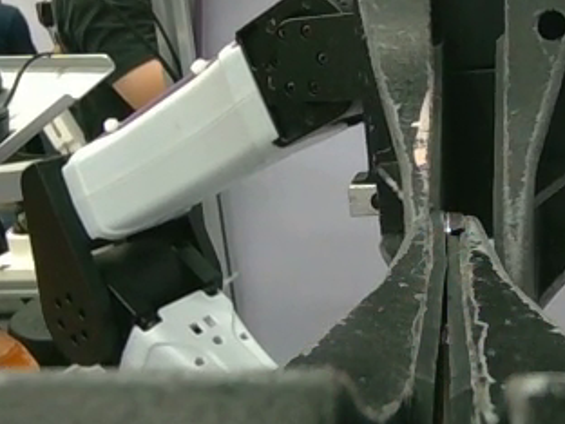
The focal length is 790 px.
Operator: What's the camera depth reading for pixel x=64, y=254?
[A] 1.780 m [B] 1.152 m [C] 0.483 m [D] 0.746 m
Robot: [C]
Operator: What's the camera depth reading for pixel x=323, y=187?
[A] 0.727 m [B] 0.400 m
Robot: [A]
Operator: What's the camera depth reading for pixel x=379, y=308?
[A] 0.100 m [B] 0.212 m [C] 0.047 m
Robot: [A]
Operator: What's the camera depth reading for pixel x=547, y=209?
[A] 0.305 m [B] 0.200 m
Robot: [B]
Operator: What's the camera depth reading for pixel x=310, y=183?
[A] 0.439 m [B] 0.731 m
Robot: [B]
